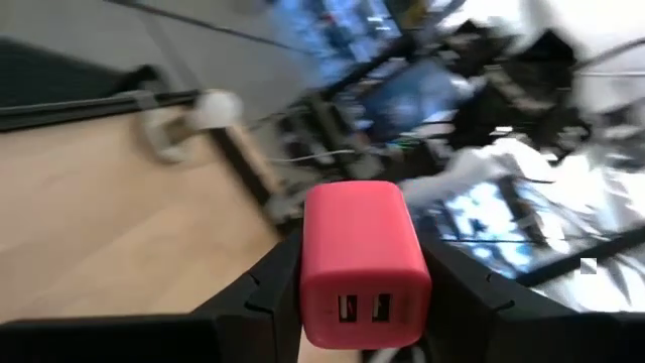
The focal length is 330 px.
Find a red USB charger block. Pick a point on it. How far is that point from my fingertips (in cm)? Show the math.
Where the fingertips would meet: at (355, 242), depth ≈ 11.0 cm
Red USB charger block: at (366, 283), depth ≈ 7.6 cm
Ahead = object depth − fingertip depth = 7.6 − 11.0 = -3.4 cm
Right of the fingertips ≈ -0.1 cm
Down from the fingertips ≈ 0.4 cm
Distance = √(ahead² + right² + down²) = √((-3.4)² + (-0.1)² + 0.4²) = 3.4 cm
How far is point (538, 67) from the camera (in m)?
0.358
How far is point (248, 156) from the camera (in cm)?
76.7
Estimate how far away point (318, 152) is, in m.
1.149
